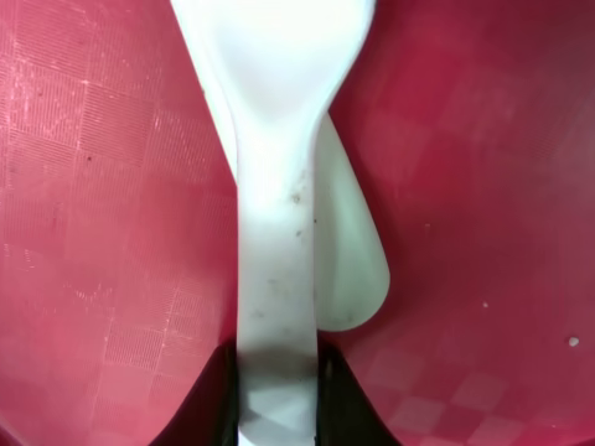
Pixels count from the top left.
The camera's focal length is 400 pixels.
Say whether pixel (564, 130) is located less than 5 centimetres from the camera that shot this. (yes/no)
No.
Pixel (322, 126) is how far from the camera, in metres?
Pixel (322, 126) sits about 0.070 metres away.
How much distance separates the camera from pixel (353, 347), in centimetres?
Estimated at 9.3 centimetres.
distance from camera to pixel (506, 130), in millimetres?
Pixel (506, 130) sits about 75 millimetres away.
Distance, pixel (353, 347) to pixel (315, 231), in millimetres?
approx 34 millimetres
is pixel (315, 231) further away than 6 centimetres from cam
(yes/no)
Yes.
